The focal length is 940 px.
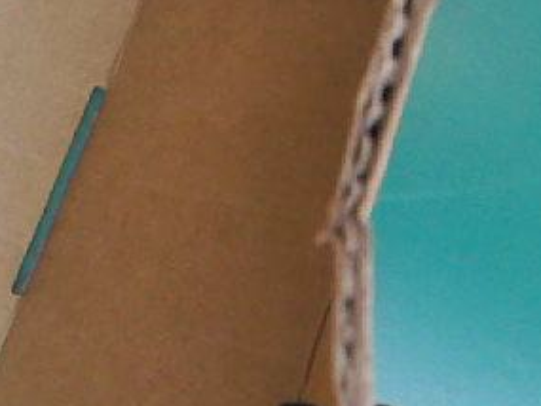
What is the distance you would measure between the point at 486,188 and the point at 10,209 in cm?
16.2

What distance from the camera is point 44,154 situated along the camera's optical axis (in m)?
0.263

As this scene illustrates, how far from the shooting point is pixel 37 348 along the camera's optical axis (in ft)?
0.842

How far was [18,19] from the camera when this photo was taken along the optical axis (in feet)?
0.852

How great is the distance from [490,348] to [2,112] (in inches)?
7.12

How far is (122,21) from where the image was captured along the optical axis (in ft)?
0.895

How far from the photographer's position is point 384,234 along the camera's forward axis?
30.7cm

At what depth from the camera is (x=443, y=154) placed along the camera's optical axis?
1.046 feet

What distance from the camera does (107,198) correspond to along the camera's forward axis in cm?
26.0

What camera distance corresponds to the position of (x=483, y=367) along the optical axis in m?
0.324

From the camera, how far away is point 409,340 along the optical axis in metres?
0.311

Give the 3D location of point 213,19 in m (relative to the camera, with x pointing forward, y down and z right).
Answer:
(0.260, -0.050, -0.015)

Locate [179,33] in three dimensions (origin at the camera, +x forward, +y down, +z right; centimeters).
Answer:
(26.5, -4.7, -2.5)

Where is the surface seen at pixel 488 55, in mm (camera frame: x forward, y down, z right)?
(328, -52, 77)
